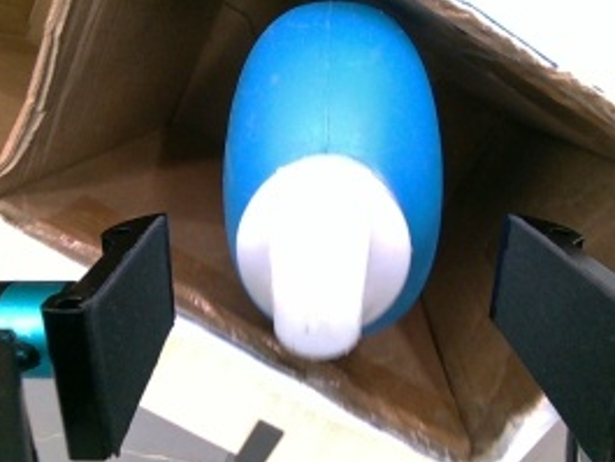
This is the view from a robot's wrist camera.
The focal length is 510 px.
I want to know how far pixel (493, 409) is from the camera. Answer in millimeters. Roughly is fine. Don't use digits.
one hundred fifty-three millimetres
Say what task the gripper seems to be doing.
picking or placing a bottle
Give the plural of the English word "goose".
geese
Is the gap between the camera and the brown box wall at (87, 73) smaller than 300 millimetres? Write 1 for yes and 0 for no.
1
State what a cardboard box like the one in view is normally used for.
It is normally used for storing or shipping things.
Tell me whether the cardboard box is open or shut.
open
